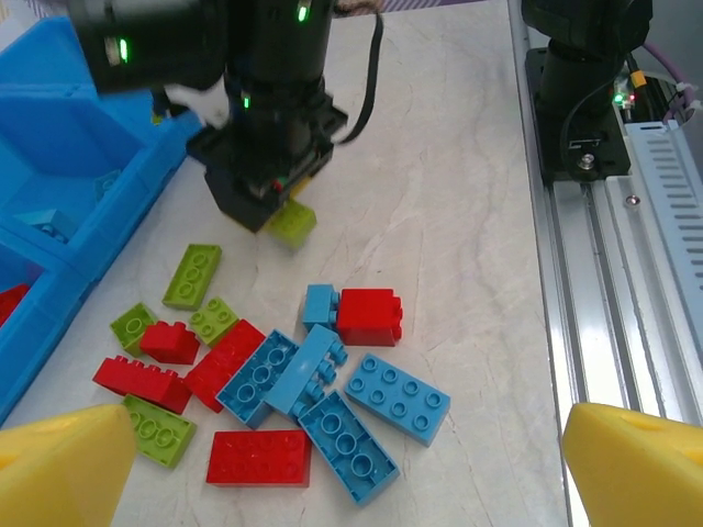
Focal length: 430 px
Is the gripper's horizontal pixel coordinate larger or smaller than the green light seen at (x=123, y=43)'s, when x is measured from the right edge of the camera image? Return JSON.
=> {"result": "smaller"}
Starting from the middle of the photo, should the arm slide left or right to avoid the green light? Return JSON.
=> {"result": "right"}
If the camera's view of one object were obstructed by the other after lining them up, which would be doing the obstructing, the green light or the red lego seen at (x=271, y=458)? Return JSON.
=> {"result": "the green light"}
